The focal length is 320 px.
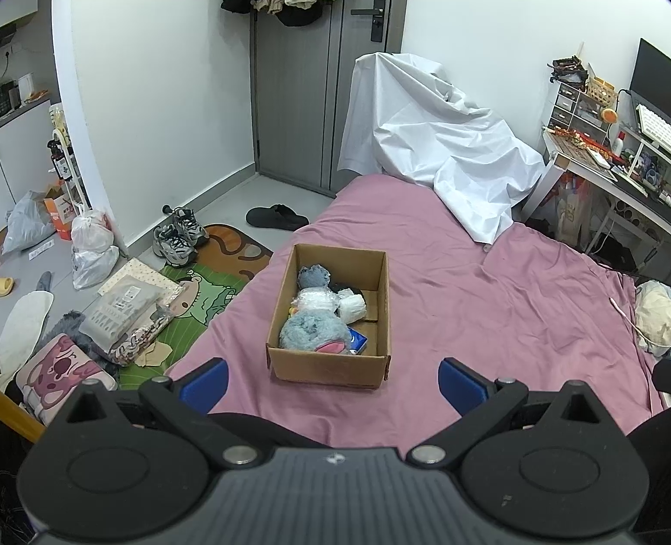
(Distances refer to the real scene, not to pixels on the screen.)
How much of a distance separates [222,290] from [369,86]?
89.2 cm

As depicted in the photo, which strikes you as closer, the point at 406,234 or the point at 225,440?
the point at 225,440

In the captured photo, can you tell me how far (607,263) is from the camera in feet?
3.030

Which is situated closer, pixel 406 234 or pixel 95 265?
pixel 406 234

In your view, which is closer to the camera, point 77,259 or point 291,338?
point 291,338

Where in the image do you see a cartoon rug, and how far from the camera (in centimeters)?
(200,298), 115.2 centimeters

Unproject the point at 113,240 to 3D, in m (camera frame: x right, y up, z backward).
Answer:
(-1.017, 0.158, -1.228)

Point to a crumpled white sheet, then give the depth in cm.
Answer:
[438,142], 95.3 cm

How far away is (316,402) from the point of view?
0.440m

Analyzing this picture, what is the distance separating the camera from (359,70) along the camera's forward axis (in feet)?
2.824

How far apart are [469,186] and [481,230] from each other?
0.765 ft

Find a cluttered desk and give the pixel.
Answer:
(619, 151)

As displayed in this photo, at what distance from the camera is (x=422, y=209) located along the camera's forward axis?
79.6cm

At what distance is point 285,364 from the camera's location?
417 mm

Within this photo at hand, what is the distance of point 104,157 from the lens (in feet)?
3.198

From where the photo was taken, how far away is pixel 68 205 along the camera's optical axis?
1232 millimetres

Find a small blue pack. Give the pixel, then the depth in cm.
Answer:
(358,341), 48.2 cm

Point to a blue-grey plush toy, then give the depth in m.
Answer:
(312,330), 0.433 m

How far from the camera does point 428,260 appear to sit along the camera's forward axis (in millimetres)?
663

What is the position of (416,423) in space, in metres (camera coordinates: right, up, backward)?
(0.115, -0.213, -0.414)

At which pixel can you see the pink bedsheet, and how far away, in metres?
(489,306), 0.573 metres

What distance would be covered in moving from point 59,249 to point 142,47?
3.717 feet

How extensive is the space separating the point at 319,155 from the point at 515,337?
4.531 ft
